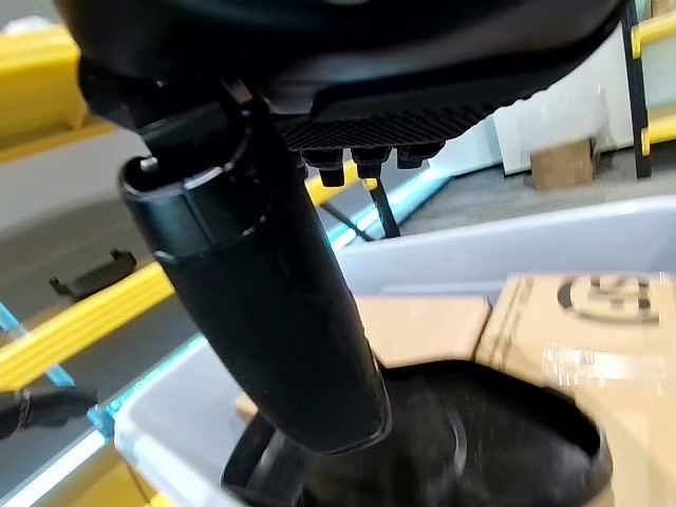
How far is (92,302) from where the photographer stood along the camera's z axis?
48.4 centimetres

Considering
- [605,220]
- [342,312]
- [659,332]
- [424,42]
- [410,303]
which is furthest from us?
[410,303]

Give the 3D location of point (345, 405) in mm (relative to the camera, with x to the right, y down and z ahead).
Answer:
(2, 35, 78)

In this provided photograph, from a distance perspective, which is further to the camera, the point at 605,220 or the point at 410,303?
the point at 410,303

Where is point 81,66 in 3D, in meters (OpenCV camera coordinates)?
(-0.038, -0.029, 0.047)

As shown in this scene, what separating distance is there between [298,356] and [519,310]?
0.263 meters

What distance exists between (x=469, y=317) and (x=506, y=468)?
0.611 ft

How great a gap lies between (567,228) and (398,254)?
0.185 m

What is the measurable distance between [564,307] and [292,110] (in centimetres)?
28.0

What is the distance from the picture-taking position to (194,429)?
0.395 m

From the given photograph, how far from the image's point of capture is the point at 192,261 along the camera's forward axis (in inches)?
2.16

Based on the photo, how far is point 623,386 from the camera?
182mm

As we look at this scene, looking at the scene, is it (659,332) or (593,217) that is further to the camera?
(593,217)

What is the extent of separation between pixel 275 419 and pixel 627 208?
34.2 centimetres

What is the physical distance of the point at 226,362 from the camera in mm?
69

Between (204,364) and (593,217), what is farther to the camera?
(204,364)

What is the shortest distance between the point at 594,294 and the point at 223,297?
29.5 cm

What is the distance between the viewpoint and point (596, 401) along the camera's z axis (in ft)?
0.594

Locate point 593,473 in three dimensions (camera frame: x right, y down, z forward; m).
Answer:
(0.119, 0.097, 0.145)

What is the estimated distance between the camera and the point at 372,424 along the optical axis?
85mm

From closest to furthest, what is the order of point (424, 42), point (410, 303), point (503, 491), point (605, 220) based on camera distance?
point (424, 42), point (503, 491), point (605, 220), point (410, 303)

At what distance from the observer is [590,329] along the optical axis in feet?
0.741

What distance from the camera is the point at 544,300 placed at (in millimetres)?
268
